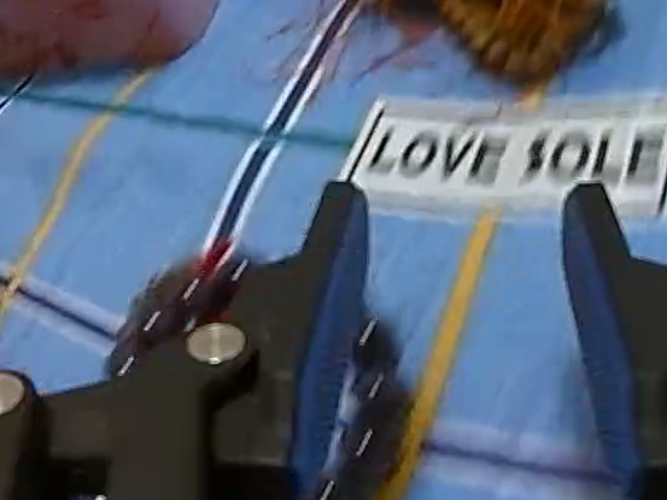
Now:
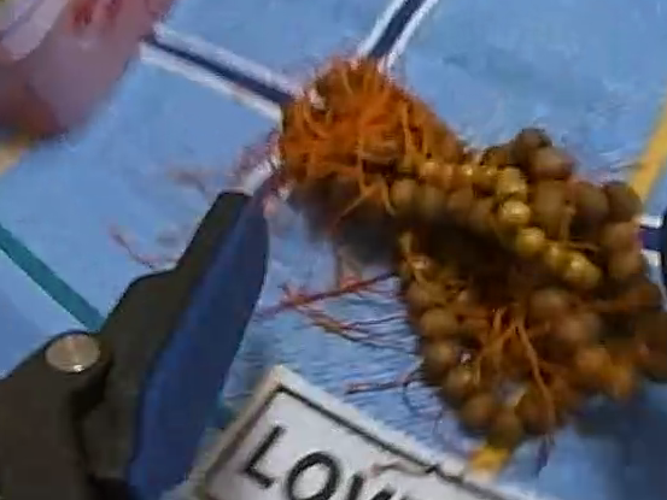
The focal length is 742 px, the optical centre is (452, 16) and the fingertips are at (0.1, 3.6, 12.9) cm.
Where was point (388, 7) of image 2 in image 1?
out of view
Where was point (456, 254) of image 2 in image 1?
out of view
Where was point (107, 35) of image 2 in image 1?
out of view
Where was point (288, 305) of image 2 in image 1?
[374, 66]
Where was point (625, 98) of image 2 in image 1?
out of view
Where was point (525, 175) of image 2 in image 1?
out of view
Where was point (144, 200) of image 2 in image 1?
[258, 54]
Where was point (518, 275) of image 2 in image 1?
out of view
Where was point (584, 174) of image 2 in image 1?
out of view
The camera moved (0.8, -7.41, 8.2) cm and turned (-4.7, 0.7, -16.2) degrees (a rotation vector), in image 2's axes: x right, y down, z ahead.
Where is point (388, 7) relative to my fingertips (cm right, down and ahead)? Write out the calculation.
Same point in image 1: out of view, so can't triangulate
Depth: about 20.8 cm
Right of the camera = (x - centre x) * depth / focal length = (388 - 452) * 20.8 / 742 = -1.8 cm
Down from the camera = (y - centre y) * depth / focal length = (7 - 16) * 20.8 / 742 = -0.3 cm
Offset = (right, down, depth) - fingertips = (-1.8, -0.3, 20.8) - (0.1, 3.6, 12.9) = (-1.9, -3.9, 7.9) cm
Is that point where the fingertips would close? no
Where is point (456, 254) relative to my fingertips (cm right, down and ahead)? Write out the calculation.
Same point in image 1: out of view, so can't triangulate
Depth: about 14.4 cm
Right of the camera: about 0.1 cm
Down from the camera: about 4.8 cm
Offset = (right, down, depth) - fingertips = (0.1, 4.8, 14.4) - (0.1, 3.6, 12.9) = (0.0, 1.2, 1.5) cm
Is that point where the fingertips would close? maybe
